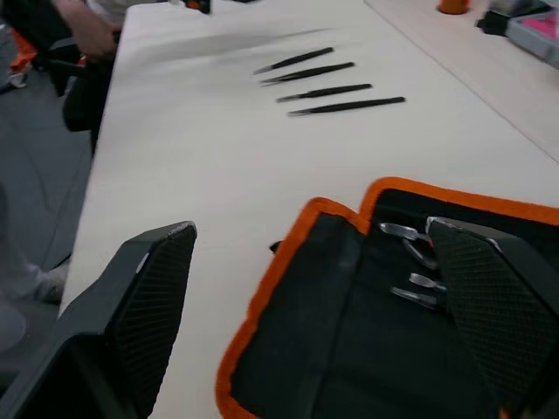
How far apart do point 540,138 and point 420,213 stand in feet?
0.572

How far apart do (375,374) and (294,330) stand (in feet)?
0.158

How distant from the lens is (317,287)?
0.692 feet

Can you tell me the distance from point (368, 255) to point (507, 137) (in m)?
0.199

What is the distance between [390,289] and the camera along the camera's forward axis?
0.691ft

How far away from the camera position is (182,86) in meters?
0.409

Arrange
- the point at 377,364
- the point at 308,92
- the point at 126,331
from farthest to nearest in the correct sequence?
1. the point at 308,92
2. the point at 377,364
3. the point at 126,331

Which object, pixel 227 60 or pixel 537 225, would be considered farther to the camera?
pixel 227 60

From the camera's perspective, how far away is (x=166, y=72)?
1.442 feet

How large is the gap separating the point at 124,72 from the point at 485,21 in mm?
500

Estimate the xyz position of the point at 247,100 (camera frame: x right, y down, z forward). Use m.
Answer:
(-0.036, -0.116, 0.378)

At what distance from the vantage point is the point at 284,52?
1.489 feet

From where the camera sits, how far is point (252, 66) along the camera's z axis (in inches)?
16.98

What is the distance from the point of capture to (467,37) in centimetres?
47.1

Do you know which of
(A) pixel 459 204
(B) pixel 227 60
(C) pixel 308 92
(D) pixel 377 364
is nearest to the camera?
(D) pixel 377 364

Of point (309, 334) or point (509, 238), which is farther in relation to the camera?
point (309, 334)

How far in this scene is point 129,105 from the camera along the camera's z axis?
0.389m

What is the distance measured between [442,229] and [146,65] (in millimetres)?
481

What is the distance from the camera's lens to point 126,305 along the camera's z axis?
0.060 metres

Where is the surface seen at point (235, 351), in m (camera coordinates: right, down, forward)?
(-0.025, 0.081, 0.190)

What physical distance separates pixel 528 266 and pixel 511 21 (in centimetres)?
51.1

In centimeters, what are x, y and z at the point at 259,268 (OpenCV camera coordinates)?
(-1.4, 4.1, 22.9)

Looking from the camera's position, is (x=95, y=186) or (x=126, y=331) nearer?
(x=126, y=331)
